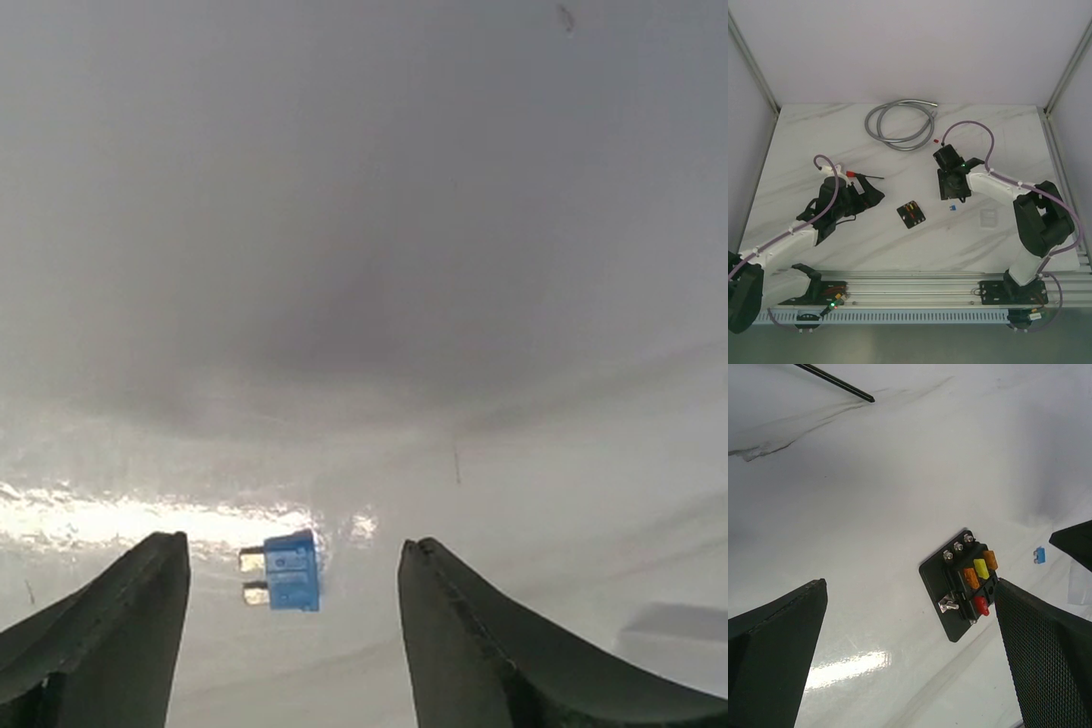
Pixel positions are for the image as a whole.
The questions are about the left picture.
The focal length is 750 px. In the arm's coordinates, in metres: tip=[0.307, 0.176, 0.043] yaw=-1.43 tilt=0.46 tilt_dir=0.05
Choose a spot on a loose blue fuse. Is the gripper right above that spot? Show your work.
Loose blue fuse: pixel (289, 572)
Spot straight below the gripper: (277, 484)
Gap right in the image ~ 0.003 m
Gap up in the image ~ -0.025 m
Image right, in the arm's axes = (cos(yaw), sin(yaw)) = (cos(-1.43), sin(-1.43)) = (0.140, -0.990)
Image up, in the arm's axes = (-sin(yaw), cos(yaw)) = (0.990, 0.140)
Move = gap right * image right + gap up * image up = 0.003 * (0.140, -0.990) + (-0.025) * (0.990, 0.140) = (-0.024, -0.006) m
Target = tip + move = (0.307, 0.176) + (-0.024, -0.006) = (0.283, 0.170) m
Length of the move = sqrt((-0.024)**2 + (-0.006)**2) = 0.025 m
Lined up (within 0.02 m)? 0.025 >= 0.02, so no
